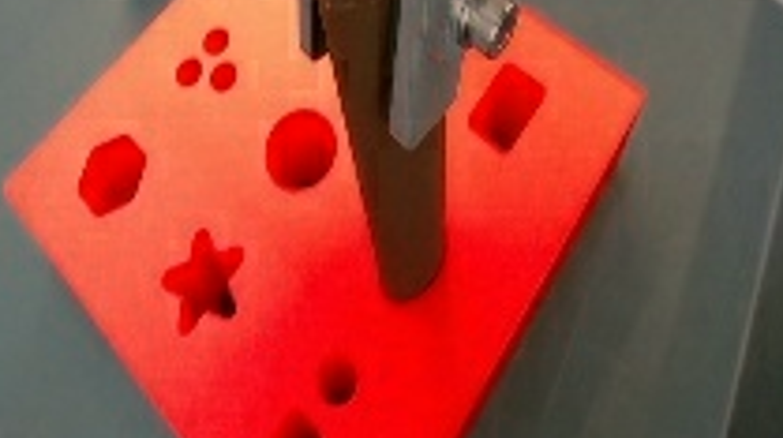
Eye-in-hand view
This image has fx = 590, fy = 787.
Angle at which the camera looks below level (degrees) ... 62°
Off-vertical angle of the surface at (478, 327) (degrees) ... 90°
